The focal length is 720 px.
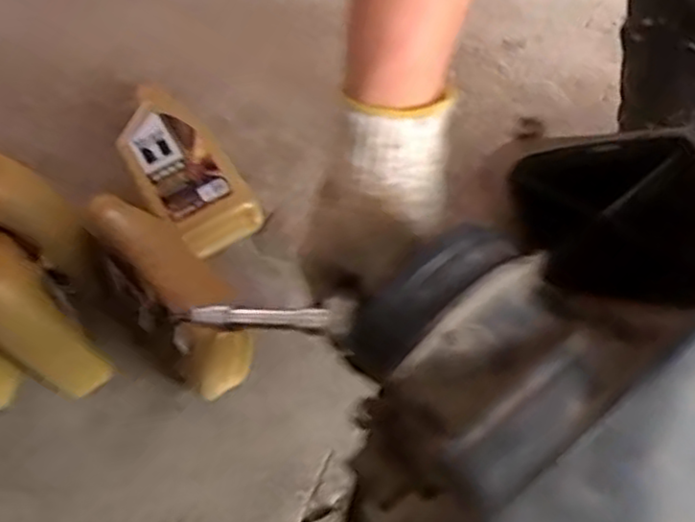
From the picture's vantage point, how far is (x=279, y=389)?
0.713 m

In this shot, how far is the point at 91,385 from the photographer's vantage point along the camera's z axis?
2.378 feet

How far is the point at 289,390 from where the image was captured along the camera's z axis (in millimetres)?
713

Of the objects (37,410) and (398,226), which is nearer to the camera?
(398,226)

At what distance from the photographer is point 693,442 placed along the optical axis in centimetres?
22.7

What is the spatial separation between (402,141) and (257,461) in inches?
17.51

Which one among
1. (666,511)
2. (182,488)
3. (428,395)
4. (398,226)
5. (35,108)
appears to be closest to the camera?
(666,511)

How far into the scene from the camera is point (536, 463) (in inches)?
9.13

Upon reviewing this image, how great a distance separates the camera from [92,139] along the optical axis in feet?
3.069

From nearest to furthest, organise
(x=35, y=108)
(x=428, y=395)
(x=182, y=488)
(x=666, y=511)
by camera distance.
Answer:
1. (x=666, y=511)
2. (x=428, y=395)
3. (x=182, y=488)
4. (x=35, y=108)

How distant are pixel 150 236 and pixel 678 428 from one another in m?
0.578

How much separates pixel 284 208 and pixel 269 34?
10.42 inches

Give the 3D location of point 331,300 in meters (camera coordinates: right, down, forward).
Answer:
(-0.008, 0.020, 0.368)

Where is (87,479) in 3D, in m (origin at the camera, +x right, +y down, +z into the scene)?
(-0.251, 0.210, 0.692)

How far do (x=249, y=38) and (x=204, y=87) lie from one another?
0.321 feet

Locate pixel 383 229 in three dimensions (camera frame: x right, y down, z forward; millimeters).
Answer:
(17, -14, 333)

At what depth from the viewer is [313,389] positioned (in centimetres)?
71.2

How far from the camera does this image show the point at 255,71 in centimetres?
89.6

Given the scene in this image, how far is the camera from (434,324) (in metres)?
0.258

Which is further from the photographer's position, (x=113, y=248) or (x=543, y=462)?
(x=113, y=248)

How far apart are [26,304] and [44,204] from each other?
9.9cm

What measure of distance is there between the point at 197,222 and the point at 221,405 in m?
0.190

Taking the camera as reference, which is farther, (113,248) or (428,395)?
(113,248)
